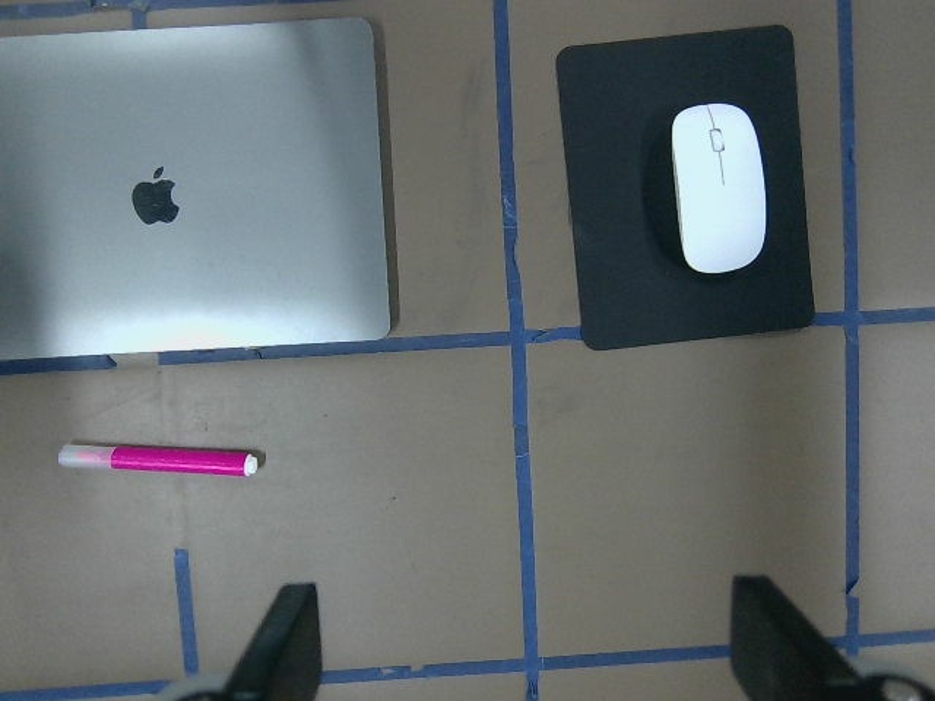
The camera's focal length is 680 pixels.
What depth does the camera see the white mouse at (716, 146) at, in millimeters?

~438 millimeters

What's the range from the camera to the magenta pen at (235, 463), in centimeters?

~46.1 centimeters

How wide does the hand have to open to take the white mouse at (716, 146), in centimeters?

~5.7 centimeters

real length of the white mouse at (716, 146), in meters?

~0.109 meters

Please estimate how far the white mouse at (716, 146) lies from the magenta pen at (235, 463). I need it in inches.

~15.0 inches

